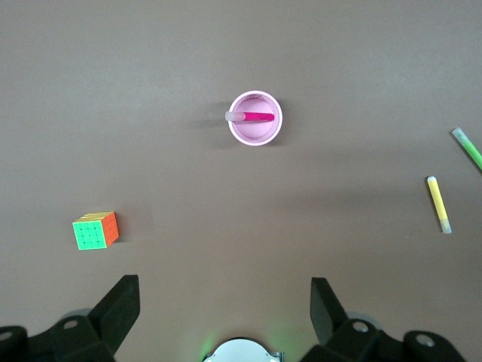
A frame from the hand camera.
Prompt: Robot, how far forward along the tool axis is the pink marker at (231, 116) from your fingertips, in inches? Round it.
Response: 13 inches.

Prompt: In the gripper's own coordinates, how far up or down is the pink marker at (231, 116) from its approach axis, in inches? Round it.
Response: 6 inches up.

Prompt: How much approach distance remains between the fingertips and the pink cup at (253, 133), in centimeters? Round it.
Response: 43 centimeters.

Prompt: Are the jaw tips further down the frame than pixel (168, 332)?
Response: No.

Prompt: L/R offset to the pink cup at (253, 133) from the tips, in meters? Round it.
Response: 0.03 meters right.

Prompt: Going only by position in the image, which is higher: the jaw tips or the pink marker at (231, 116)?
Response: The pink marker at (231, 116).

